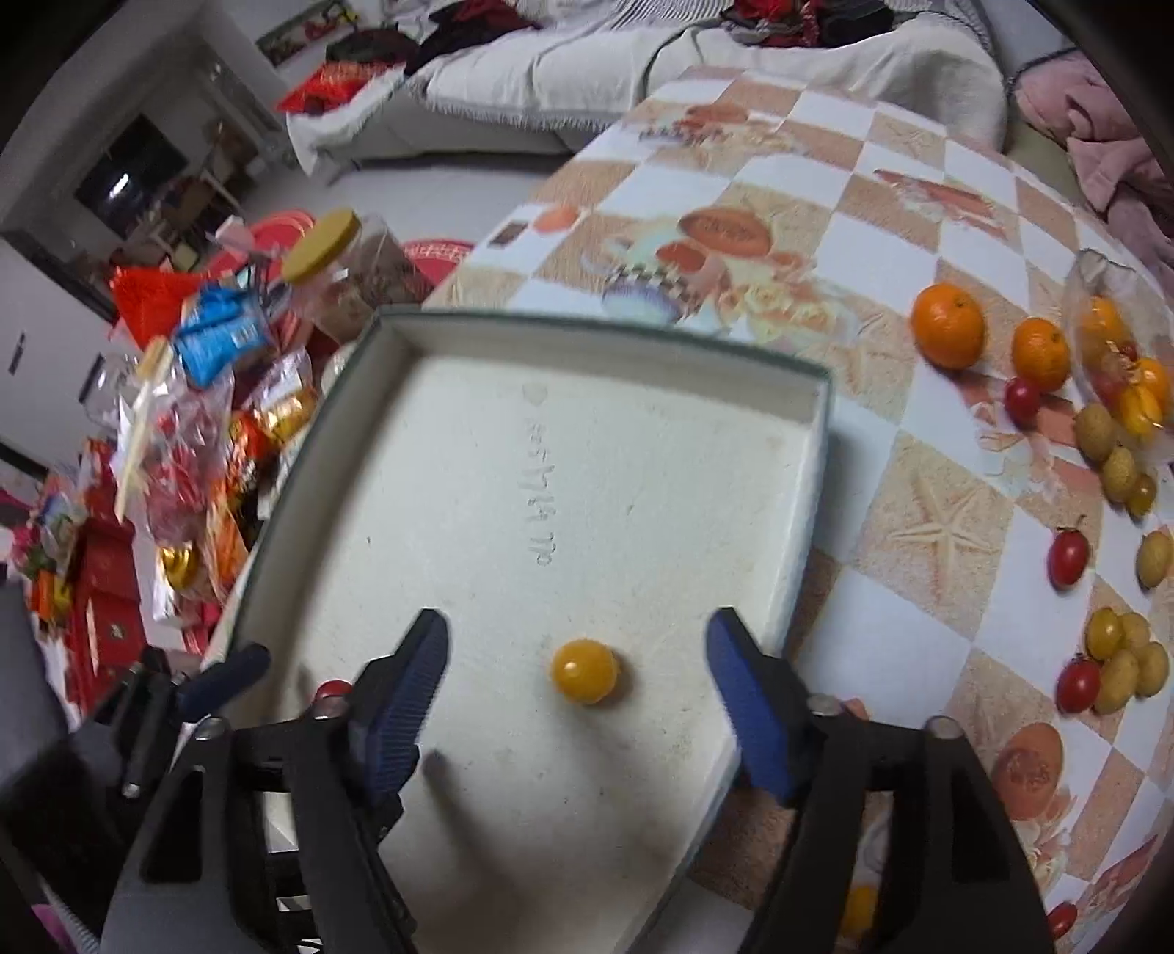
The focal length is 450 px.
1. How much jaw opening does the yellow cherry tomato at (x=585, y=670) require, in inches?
About 0.9in.
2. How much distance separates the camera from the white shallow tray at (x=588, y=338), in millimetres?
About 170mm.
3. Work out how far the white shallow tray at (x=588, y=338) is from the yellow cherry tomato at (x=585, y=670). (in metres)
My estimate is 0.122m.
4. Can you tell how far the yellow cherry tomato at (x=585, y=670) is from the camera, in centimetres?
The yellow cherry tomato at (x=585, y=670) sits about 13.1cm away.
